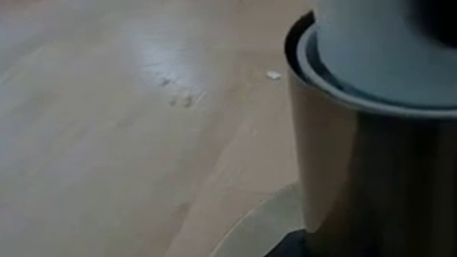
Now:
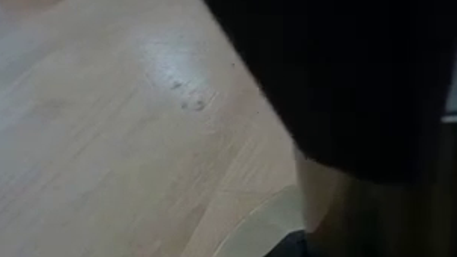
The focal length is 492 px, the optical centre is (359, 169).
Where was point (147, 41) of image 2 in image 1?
[137, 37]
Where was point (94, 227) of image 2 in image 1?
[79, 223]
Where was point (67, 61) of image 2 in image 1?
[55, 55]
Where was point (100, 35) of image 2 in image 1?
[89, 30]
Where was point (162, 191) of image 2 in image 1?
[149, 187]
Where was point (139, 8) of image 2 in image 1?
[130, 4]
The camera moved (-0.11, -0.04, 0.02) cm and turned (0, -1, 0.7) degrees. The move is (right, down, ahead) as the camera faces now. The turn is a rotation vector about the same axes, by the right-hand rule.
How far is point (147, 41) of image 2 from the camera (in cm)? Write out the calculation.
Match in image 1: (137, 37)
Lens distortion: small
Without the rotation = (137, 37) rotated by (0, 1, -0.7) degrees = (146, 41)
Shift in x = 146 - 147 = -1 px, too small to triangulate
Depth ≈ 25.4 cm
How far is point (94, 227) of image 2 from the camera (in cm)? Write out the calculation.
Match in image 1: (79, 223)
Lens distortion: small
Without the rotation = (79, 223) rotated by (0, 1, -0.7) degrees = (91, 226)
Shift in x = 91 - 94 = -3 px, too small to triangulate
Depth ≈ 15.3 cm
